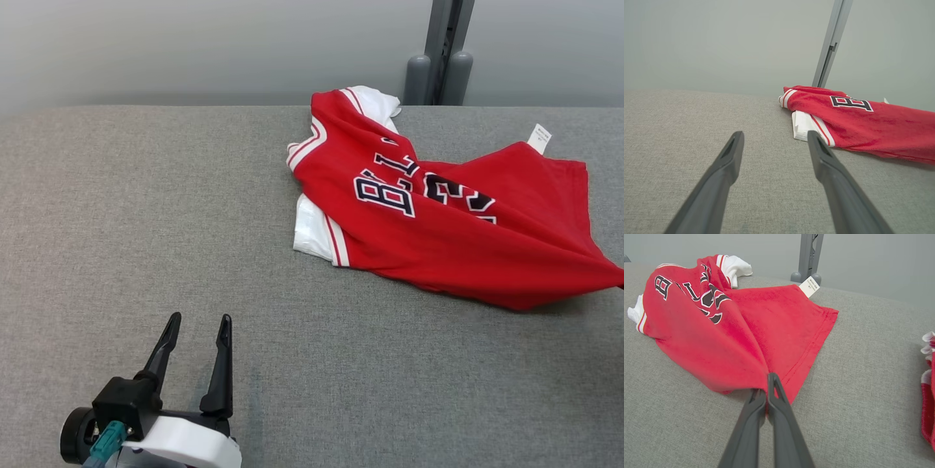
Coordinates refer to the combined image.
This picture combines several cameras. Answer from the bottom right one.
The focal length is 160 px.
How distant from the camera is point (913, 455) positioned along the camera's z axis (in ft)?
0.536

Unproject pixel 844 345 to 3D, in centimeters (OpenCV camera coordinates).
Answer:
(9.4, -0.9, 24.2)

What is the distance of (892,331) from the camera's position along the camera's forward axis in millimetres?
265

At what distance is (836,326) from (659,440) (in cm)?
28.4

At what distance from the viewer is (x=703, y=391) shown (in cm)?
19.1

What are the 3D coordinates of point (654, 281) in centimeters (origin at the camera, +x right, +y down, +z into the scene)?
(-17.6, -9.9, 20.6)

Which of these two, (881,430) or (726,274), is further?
(726,274)

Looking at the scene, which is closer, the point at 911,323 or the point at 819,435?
the point at 819,435

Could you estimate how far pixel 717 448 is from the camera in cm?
16.0

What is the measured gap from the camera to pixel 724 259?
0.338 meters

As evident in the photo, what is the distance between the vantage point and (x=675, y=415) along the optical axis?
0.576ft

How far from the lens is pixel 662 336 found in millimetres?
204

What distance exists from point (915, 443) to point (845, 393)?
80 millimetres

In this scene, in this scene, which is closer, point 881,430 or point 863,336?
point 881,430

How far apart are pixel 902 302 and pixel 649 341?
459 mm

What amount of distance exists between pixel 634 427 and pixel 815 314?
290mm

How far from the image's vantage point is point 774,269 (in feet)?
2.018
